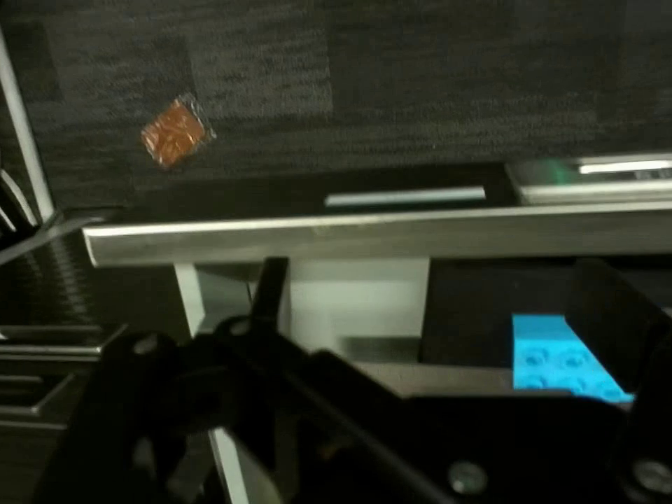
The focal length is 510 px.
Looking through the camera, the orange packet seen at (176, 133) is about 45.3 in away.
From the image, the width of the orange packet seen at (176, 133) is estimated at 4.4 in.
